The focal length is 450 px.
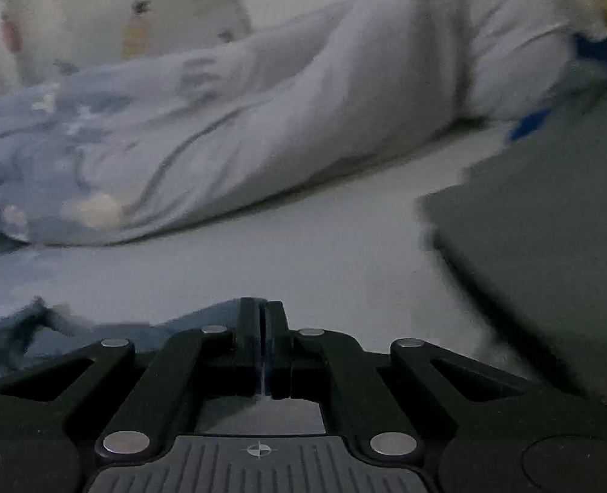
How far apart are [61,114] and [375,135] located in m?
0.663

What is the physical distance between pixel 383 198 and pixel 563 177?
14.10 inches

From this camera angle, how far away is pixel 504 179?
0.396 metres

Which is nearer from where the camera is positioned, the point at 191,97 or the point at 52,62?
the point at 191,97

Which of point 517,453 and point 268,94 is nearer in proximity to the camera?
point 517,453

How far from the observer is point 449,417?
65 millimetres

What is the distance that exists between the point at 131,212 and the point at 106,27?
766mm

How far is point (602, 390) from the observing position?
0.213 meters

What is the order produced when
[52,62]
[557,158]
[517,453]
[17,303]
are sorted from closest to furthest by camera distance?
[517,453] → [557,158] → [17,303] → [52,62]

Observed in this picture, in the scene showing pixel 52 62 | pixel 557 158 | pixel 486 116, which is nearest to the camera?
pixel 557 158

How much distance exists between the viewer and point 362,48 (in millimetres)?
661

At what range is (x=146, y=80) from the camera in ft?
2.776

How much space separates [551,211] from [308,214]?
1.362 feet

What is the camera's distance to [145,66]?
85.4cm

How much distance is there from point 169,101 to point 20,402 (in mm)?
874

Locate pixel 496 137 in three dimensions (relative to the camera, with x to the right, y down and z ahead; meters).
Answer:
(0.360, -0.194, 0.768)

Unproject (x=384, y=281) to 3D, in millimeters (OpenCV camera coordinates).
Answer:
(93, 41, 515)

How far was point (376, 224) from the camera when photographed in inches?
24.50

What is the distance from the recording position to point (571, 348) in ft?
0.774

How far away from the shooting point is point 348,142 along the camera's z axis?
694 millimetres

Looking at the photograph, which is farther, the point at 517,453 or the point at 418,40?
the point at 418,40

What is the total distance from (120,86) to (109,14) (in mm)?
446

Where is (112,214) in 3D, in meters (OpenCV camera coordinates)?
(-0.313, -0.049, 0.697)
